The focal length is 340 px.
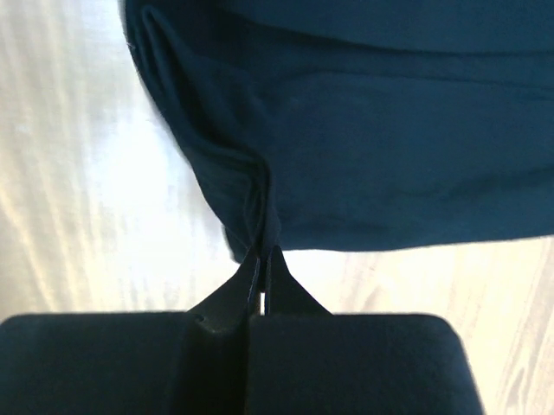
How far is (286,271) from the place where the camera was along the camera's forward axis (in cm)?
11.3

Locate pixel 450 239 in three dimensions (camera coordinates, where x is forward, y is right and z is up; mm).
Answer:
(234, 118, -20)

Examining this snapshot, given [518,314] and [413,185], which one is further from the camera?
[518,314]

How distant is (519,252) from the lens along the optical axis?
0.817ft

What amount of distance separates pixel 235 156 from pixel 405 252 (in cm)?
13.5

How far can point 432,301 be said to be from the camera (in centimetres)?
25.4

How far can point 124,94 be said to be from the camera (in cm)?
17.9

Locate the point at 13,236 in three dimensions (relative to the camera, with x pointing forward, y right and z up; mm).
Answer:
(197, -155, -15)

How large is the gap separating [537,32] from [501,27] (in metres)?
0.023

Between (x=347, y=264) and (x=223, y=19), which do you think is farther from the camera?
(x=347, y=264)

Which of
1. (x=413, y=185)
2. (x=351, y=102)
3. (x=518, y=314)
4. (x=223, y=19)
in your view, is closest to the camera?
(x=223, y=19)

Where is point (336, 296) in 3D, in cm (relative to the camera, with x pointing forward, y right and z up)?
(24.2, 4.1, -6.1)

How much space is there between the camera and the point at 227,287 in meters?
0.099

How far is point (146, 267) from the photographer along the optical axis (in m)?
0.215

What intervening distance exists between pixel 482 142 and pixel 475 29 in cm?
6.5

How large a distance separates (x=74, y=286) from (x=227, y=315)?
180 mm

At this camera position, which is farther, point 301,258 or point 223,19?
point 301,258

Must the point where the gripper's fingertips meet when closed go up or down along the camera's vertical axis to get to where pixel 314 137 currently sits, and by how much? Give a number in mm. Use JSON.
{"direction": "up", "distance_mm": 61}

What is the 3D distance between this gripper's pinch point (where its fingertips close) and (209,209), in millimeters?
71

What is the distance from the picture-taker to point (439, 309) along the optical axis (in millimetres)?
257

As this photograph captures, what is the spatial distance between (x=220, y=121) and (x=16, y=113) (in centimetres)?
10.5

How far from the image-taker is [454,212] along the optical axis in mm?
226

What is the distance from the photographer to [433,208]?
0.223 meters

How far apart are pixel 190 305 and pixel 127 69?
0.148 meters

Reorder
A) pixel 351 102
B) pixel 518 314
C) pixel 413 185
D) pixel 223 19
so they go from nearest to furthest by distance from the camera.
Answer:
pixel 223 19 < pixel 351 102 < pixel 413 185 < pixel 518 314

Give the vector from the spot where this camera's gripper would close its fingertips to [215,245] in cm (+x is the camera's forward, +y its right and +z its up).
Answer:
(6.6, -3.5, -0.3)

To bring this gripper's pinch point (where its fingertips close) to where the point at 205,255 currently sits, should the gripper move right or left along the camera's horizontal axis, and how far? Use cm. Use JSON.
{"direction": "left", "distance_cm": 4.1}
